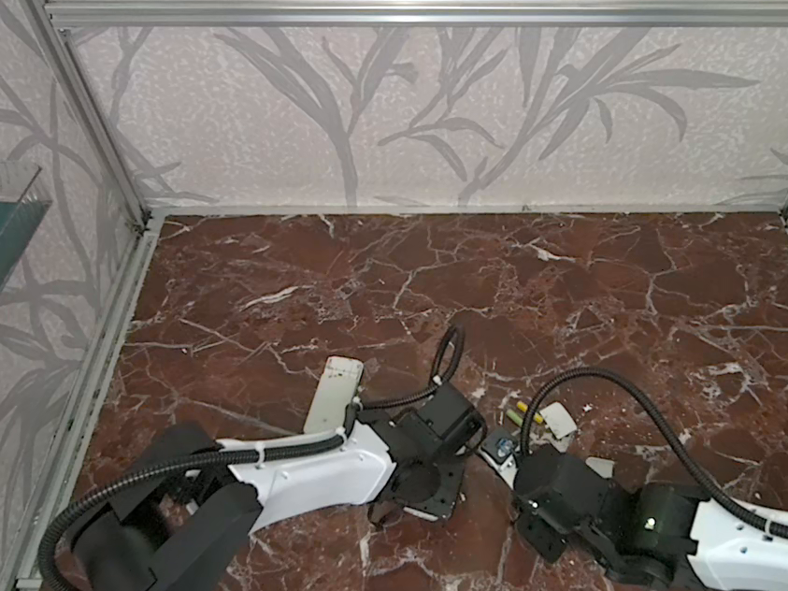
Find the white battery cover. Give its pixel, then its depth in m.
(556, 417), 0.985 m
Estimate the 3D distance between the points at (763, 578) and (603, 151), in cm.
80.3
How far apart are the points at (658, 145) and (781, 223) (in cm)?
28.1
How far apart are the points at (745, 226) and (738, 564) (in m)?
0.828
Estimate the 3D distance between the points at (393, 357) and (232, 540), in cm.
60.2
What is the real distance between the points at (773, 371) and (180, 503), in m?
0.879
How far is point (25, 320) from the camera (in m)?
0.975
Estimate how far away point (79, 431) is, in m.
0.995
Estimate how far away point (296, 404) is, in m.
0.997
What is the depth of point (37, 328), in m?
0.999
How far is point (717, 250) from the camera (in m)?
1.200
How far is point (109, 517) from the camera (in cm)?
47.9
